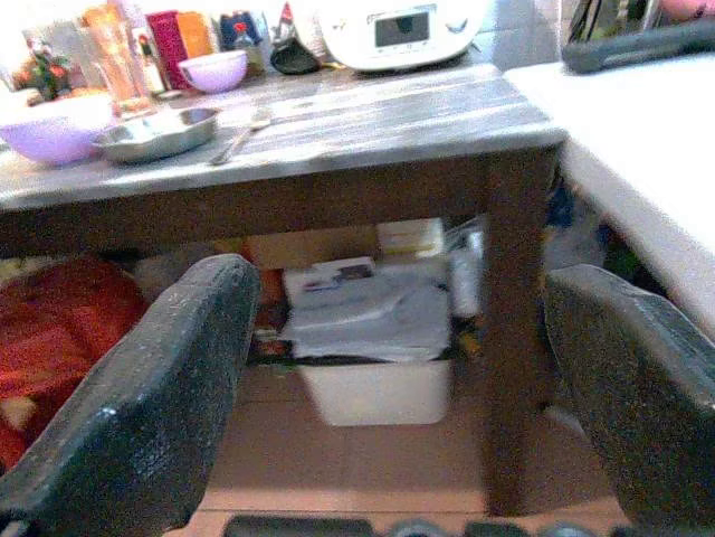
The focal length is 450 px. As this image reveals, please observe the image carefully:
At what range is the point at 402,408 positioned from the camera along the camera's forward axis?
3.176 feet

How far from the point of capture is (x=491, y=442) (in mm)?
680

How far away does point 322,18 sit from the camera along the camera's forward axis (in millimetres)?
777

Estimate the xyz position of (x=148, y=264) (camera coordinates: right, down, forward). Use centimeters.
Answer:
(-47.6, 0.5, 103.3)

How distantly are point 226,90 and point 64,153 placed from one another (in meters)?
0.420

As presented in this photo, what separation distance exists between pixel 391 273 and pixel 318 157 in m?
0.582

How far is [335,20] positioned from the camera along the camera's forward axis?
30.30 inches

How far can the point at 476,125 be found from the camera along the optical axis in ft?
1.409

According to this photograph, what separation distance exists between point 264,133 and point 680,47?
0.526 metres

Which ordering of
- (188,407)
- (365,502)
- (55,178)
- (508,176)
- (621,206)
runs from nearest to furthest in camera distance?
(188,407) → (621,206) → (508,176) → (55,178) → (365,502)

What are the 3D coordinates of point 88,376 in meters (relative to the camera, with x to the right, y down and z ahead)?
(-0.036, 0.015, 0.060)

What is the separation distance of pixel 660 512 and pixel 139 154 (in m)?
0.542

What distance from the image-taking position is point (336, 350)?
2.915ft

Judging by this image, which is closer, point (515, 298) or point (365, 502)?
point (515, 298)

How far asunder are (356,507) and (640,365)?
0.906 m

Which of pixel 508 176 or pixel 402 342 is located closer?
pixel 508 176

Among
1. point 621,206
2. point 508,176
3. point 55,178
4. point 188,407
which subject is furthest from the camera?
point 55,178

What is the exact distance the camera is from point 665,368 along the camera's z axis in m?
0.063

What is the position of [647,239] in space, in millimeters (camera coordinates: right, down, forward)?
(185, -14, 288)

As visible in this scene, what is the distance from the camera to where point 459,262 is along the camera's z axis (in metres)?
0.942

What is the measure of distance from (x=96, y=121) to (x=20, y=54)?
792 millimetres

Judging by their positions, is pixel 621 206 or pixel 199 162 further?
pixel 199 162

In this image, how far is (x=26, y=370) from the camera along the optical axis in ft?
2.507
